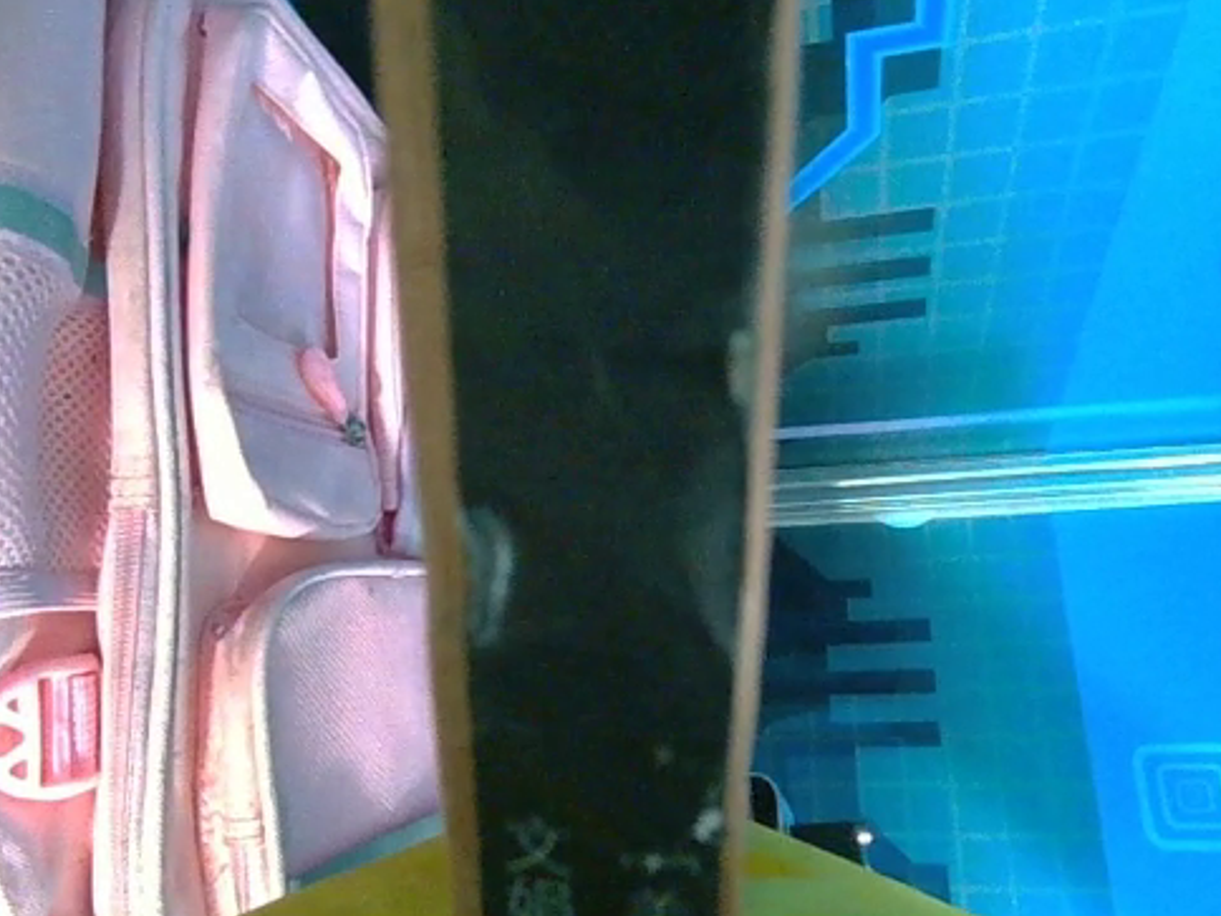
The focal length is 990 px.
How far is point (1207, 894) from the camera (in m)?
0.677
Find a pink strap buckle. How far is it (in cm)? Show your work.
Pixel: (39, 722)
Endpoints: (40, 664), (40, 801)
Apparent size = 801 - 664 = 137 px
Actual size ~ 3.2 cm
Distance = focal length * actual size / apparent size = 990 * 3.2 / 137 = 23.1 cm
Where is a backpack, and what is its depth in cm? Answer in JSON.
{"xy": [157, 571], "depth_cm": 25.4}
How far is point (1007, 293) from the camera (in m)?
0.648
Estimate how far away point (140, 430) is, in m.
0.251
